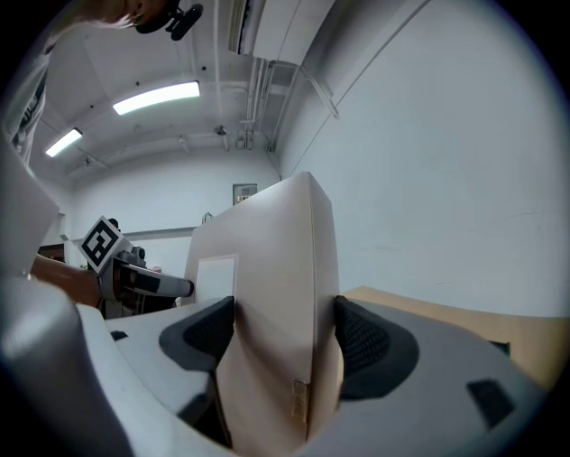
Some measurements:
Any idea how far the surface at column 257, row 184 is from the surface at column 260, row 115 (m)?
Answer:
1.18
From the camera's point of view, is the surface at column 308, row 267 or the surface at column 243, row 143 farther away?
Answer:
surface at column 243, row 143
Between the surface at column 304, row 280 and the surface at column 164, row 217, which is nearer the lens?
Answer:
surface at column 304, row 280
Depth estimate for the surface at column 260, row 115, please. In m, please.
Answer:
1.76
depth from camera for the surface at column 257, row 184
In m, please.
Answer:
2.44
